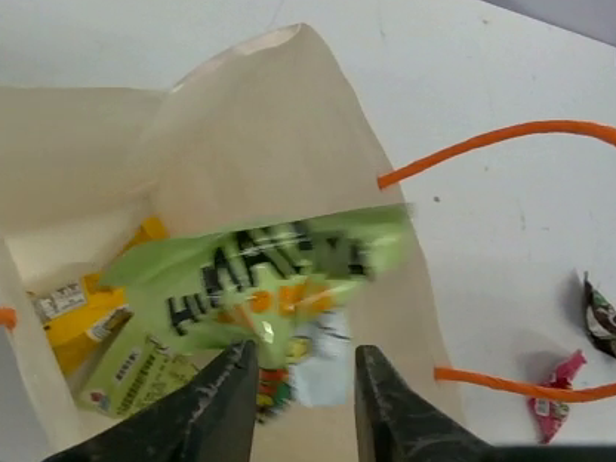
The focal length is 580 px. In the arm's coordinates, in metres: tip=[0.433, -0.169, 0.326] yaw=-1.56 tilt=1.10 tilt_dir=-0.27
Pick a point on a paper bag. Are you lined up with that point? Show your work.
Paper bag: at (262, 136)
Going straight down, the gripper lands at: (283, 357)
Offset right in the picture ~ 0.026 m (as if seen from straight overhead; perspective puts the point's pixel left of the landing spot)
Offset up in the picture ~ 0.101 m
Picture right, in the arm's axes = (cos(yaw), sin(yaw)) = (cos(-1.56), sin(-1.56)) = (0.011, -1.000)
Picture up, in the arm's axes = (-sin(yaw), cos(yaw)) = (1.000, 0.011)
Move = offset right * picture right + offset up * picture up = 0.026 * (0.011, -1.000) + 0.101 * (1.000, 0.011) = (0.101, -0.025) m
Target = tip + move = (0.433, -0.169) + (0.101, -0.025) = (0.534, -0.194) m
Distance to move = sqrt(0.101**2 + (-0.025)**2) = 0.104 m
Lined up (within 0.02 m)? 0.104 >= 0.02, so no
